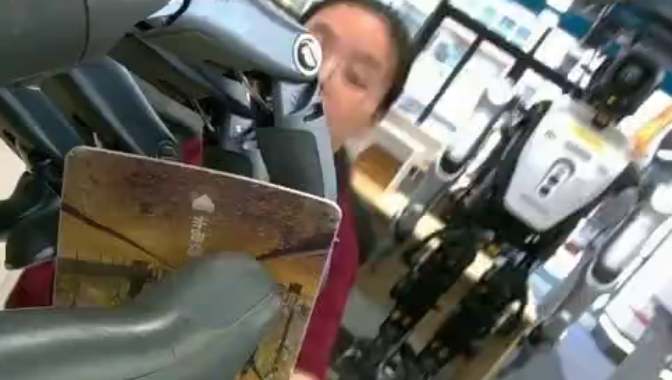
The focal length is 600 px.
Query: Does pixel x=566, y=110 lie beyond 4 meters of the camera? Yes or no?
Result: No
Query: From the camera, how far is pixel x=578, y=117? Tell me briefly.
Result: Estimated at 1.78 meters.
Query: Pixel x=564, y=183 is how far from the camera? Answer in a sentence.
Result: It's roughly 1.76 meters from the lens.
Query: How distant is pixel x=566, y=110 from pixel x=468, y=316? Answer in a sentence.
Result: I get 0.71 meters.
